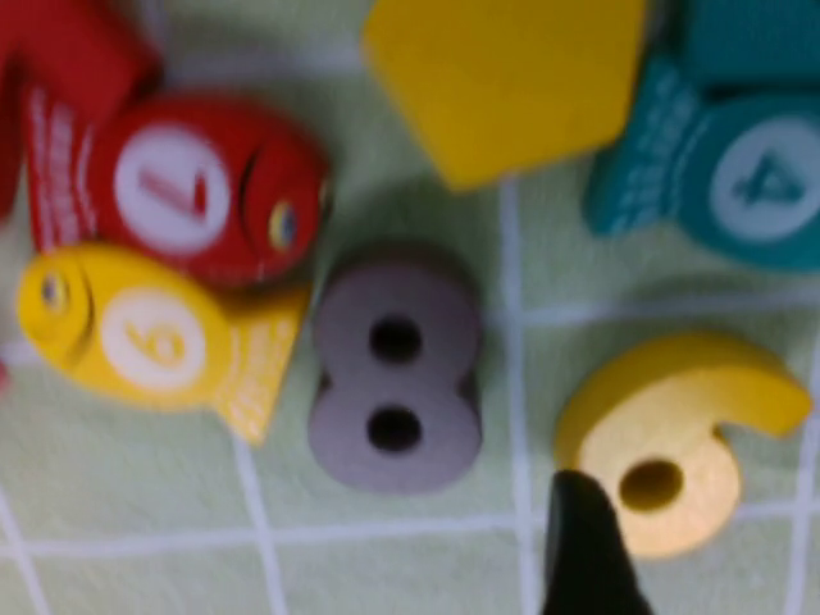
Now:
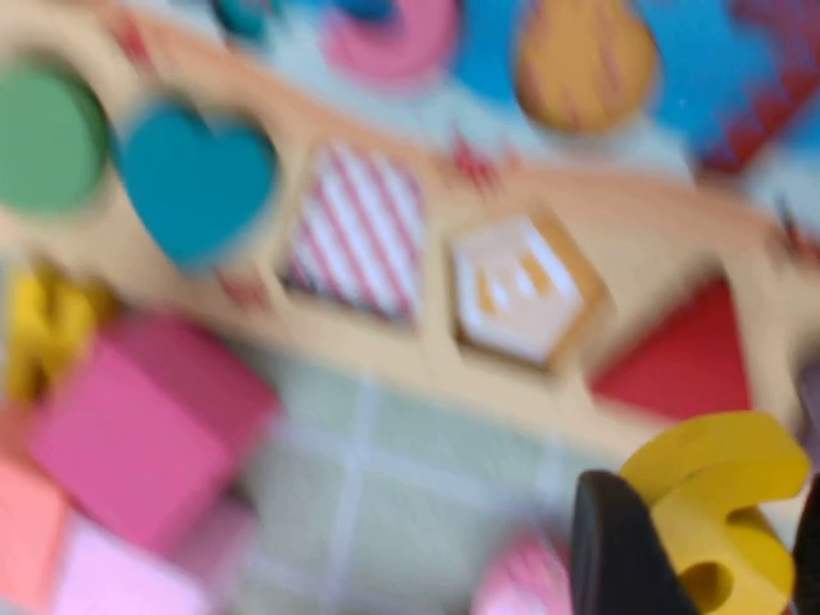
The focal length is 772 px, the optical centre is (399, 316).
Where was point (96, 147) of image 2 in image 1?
out of view
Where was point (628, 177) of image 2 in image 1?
out of view
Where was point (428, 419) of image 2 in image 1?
out of view
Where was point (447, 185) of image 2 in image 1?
out of view
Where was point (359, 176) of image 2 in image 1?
out of view
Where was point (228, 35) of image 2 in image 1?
out of view
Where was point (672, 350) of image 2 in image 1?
out of view
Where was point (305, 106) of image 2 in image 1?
out of view
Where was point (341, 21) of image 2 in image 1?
out of view
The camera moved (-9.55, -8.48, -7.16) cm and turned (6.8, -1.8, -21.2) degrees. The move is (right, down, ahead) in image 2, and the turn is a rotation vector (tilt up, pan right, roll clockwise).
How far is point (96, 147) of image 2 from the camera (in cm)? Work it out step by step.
Same point in image 1: out of view, so can't triangulate
Depth by eye: about 17.5 cm
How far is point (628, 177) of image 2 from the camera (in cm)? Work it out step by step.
Same point in image 1: out of view, so can't triangulate
Depth by eye: about 17.4 cm
